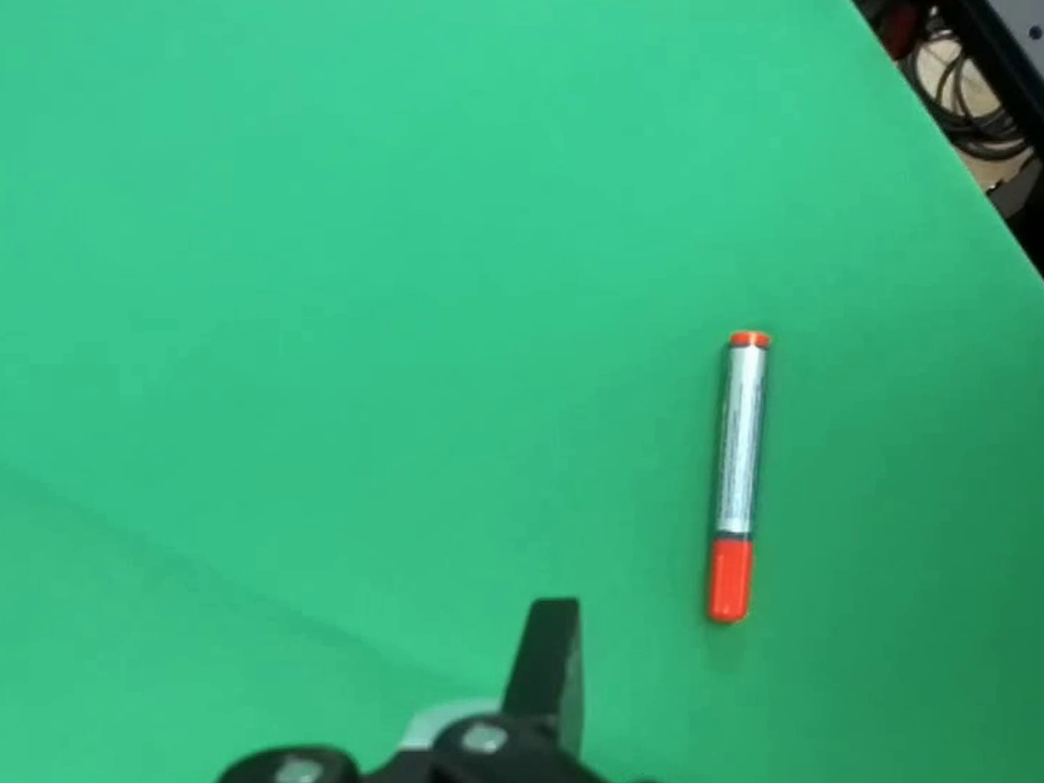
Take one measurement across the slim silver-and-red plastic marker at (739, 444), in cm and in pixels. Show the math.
Physical size ~ 13.1 cm
Opposite edges: (726, 622), (748, 330)
Size in the image = sqrt((748 - 726)**2 + (622 - 330)**2) = 293 px
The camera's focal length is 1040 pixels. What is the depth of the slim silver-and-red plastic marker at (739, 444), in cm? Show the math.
Distance from the camera = focal length * physical size / size in the image = 1040 * 13.1 / 293 = 46.5 cm
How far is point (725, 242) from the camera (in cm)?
47.8
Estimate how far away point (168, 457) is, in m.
0.455
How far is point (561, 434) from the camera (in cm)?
47.0
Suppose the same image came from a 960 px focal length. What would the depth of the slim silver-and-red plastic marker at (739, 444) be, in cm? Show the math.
Distance from the camera = focal length * physical size / size in the image = 960 * 13.1 / 293 = 42.9 cm
